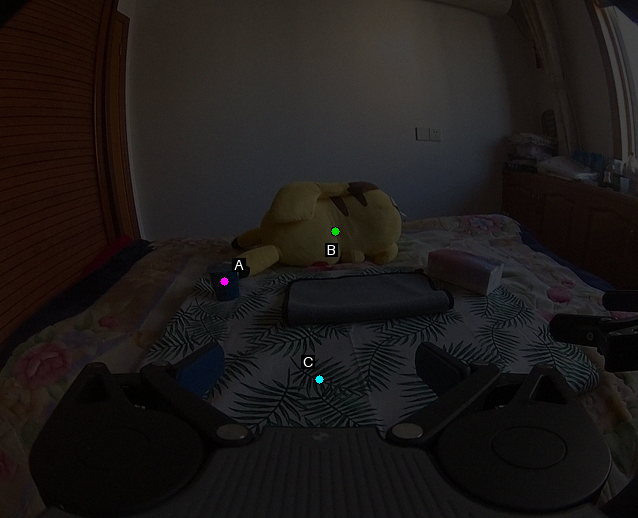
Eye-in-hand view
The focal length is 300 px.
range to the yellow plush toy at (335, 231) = 77.5 centimeters
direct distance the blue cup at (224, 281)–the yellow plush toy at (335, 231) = 33.7 centimeters
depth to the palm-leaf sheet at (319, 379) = 35.9 centimeters
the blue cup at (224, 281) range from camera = 55.8 centimeters
